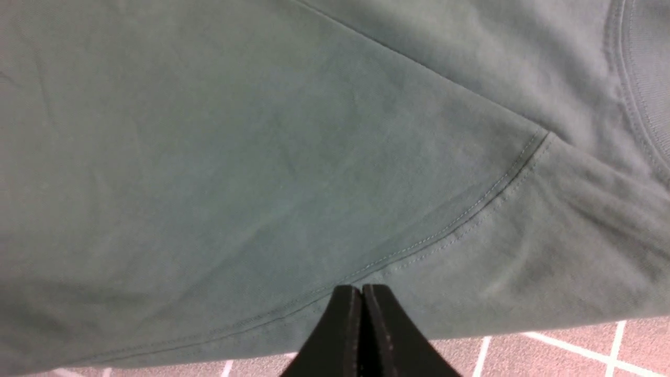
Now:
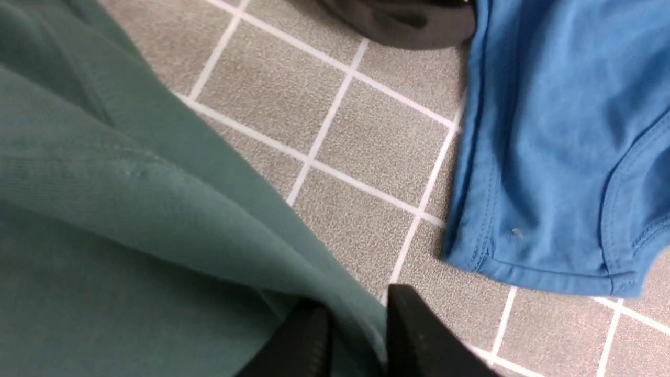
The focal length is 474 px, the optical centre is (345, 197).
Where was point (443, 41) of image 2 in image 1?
out of view
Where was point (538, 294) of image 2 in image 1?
out of view
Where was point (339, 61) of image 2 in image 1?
out of view
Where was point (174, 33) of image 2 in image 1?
out of view
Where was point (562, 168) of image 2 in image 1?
out of view
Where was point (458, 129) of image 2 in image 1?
out of view
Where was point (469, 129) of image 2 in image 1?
out of view
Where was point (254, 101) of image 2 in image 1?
out of view
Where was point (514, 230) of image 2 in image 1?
out of view
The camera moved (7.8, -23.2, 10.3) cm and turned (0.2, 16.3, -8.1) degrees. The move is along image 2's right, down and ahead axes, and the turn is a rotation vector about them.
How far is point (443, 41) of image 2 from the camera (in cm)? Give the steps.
In image 1: out of view, so can't triangulate
Depth ≈ 19.3 cm
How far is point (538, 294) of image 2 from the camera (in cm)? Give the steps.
In image 1: out of view, so can't triangulate
Depth ≈ 18.7 cm
